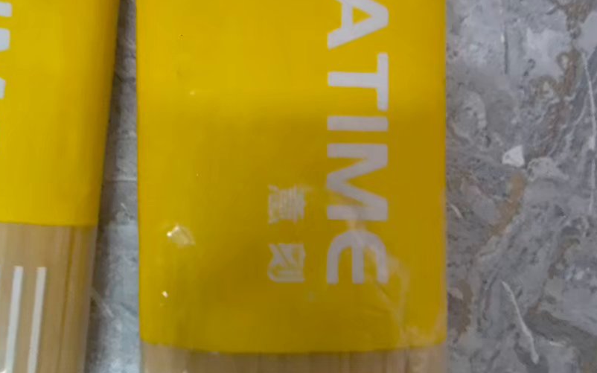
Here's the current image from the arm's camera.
- If I'm looking through this camera, how far away is the surface at <482, 89>, in cm? Digits only.
= 14.8
- Which is the far one, the surface at <537, 329> or the surface at <409, 182>?
= surface at <537, 329>
- Estimate depth: the surface at <592, 53>. (in cm) Digits only.
= 14.7
- If I'm looking through this camera, how far away is the surface at <432, 46>, in cm? Digits only.
= 13.1
